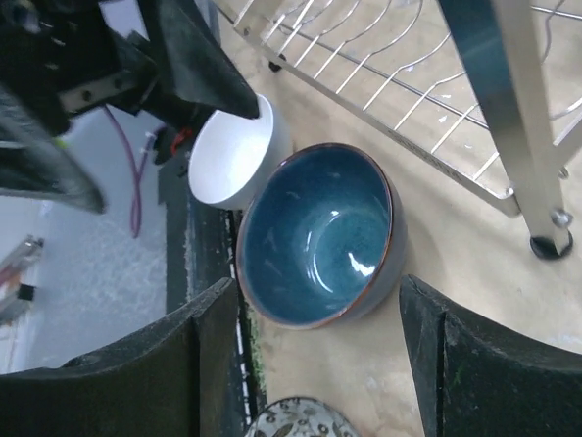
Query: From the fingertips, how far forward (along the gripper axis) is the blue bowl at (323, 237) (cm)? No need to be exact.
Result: About 13 centimeters.
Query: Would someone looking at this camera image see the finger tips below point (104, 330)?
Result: No.
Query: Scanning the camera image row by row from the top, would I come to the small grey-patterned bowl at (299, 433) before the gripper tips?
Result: No.
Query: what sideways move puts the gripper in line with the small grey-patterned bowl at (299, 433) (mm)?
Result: Best guess: 14 millimeters left.
